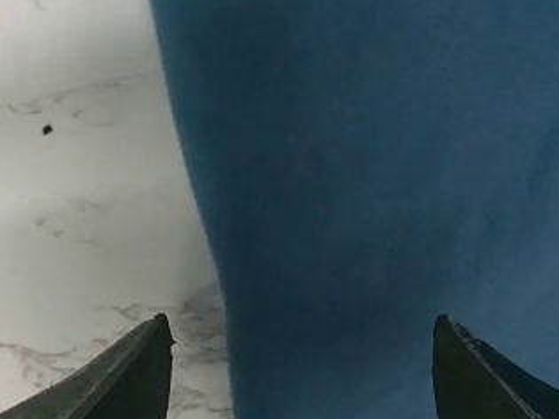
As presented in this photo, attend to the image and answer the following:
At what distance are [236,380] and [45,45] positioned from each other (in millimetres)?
86

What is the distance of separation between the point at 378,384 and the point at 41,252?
0.295 ft

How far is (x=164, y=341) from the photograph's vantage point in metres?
0.141

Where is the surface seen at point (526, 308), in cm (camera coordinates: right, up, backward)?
(6.8, -2.7, -18.7)

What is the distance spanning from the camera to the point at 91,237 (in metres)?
0.146

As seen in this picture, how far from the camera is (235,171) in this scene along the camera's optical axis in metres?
0.146

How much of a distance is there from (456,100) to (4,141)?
0.095m

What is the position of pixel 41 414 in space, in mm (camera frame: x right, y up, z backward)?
(-32, -28, -94)

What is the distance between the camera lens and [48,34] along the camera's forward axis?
13.0 centimetres

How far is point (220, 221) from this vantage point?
0.488ft

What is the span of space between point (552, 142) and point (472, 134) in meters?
0.024

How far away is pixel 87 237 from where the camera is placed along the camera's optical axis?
0.478 feet

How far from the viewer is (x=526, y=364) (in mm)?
196

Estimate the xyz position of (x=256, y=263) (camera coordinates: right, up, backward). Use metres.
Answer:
(-0.005, -0.012, -0.155)

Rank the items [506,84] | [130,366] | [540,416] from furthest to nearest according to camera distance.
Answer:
[506,84] > [130,366] > [540,416]

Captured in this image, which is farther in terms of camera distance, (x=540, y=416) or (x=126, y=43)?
(x=126, y=43)

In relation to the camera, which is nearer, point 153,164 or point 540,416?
point 540,416

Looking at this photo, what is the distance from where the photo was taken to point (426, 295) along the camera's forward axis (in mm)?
174

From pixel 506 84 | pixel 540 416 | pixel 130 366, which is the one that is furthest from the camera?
pixel 506 84

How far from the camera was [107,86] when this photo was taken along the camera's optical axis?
0.136 m

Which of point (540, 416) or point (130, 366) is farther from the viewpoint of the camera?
point (130, 366)

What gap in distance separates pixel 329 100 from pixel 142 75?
0.038 metres

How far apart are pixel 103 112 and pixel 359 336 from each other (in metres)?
0.081
